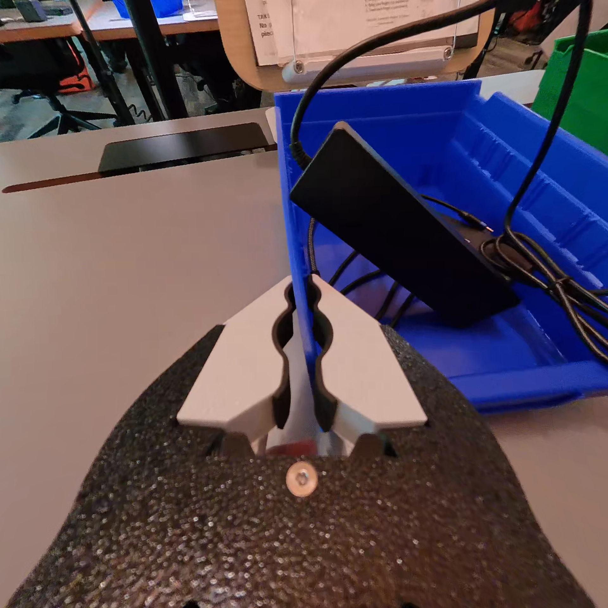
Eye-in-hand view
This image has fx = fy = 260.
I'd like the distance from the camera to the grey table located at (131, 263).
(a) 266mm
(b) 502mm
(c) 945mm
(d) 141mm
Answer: (a)
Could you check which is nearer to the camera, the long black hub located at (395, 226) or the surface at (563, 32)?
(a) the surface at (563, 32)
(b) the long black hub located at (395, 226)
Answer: (b)
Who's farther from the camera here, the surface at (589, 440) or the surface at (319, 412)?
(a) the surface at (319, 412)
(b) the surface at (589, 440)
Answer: (b)
